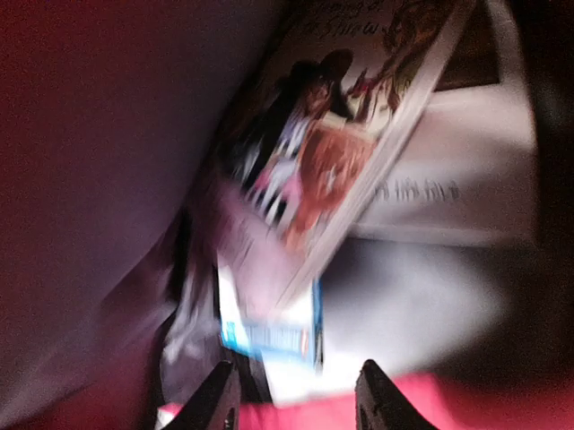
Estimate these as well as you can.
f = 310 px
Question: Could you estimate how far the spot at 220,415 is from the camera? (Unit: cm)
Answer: The depth is 7.3 cm.

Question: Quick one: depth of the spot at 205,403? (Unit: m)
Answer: The camera is 0.066 m from the spot at 205,403.

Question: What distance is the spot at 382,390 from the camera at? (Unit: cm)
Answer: Depth: 7.0 cm.

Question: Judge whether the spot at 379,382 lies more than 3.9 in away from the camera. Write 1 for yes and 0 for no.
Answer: 0

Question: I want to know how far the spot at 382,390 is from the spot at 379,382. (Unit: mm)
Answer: I'd say 4 mm.

